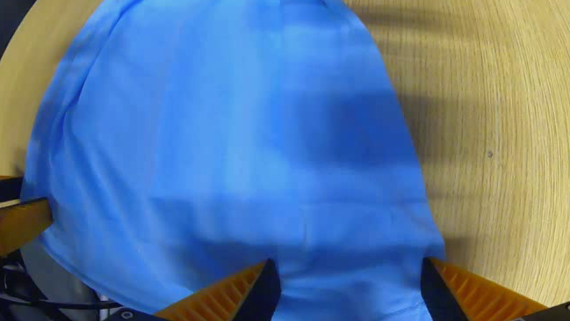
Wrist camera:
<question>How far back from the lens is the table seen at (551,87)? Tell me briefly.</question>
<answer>Roughly 11.5 cm from the viewpoint.</answer>
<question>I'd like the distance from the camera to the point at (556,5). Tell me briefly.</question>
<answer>11.9 cm from the camera.</answer>
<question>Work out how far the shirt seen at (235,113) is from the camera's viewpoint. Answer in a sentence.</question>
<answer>It's 14.6 cm away.</answer>
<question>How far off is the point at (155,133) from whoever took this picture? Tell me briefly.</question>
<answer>About 15.4 cm.</answer>
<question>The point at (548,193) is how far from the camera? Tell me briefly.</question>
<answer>About 10.9 cm.</answer>
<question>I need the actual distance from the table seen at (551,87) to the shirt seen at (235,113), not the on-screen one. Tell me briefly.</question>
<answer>Around 20.1 cm.</answer>
